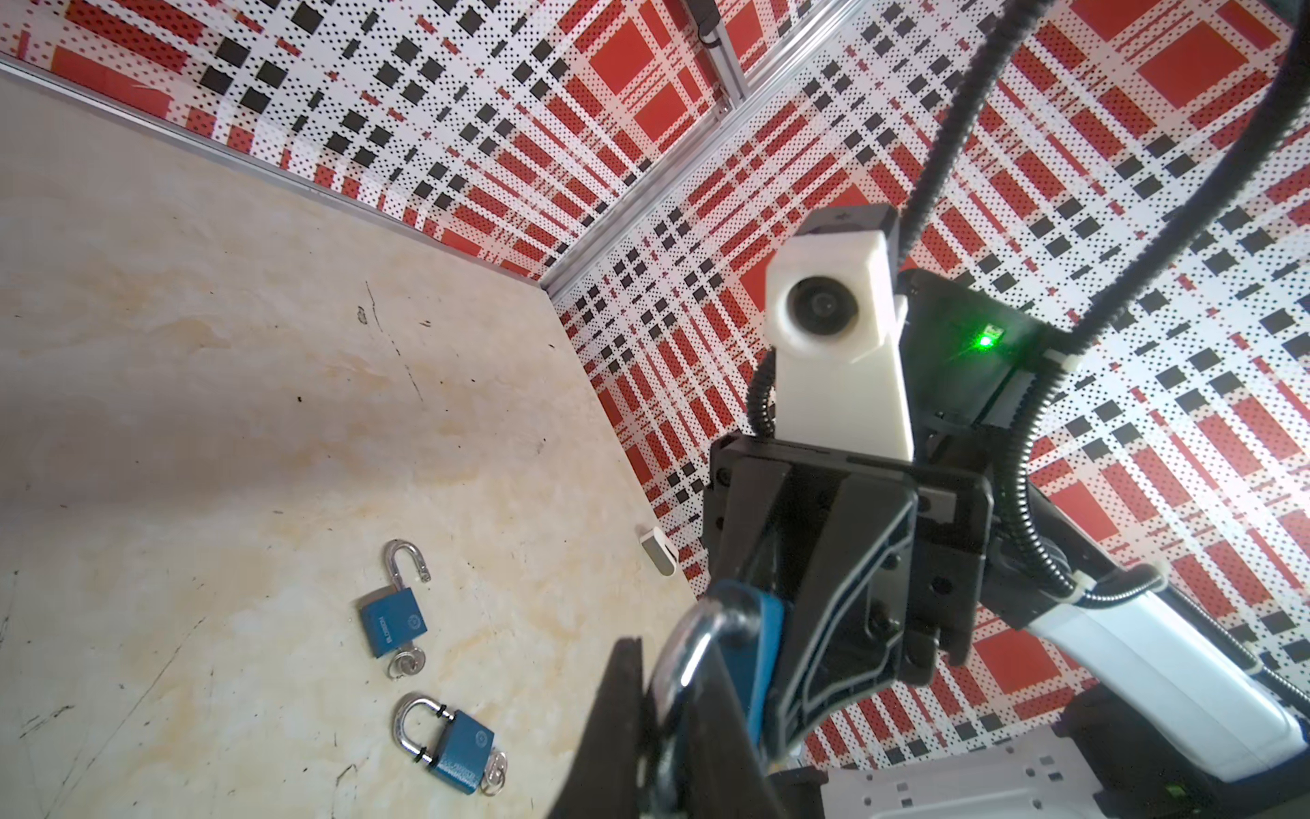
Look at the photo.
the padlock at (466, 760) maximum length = 4in
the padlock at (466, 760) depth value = 13in
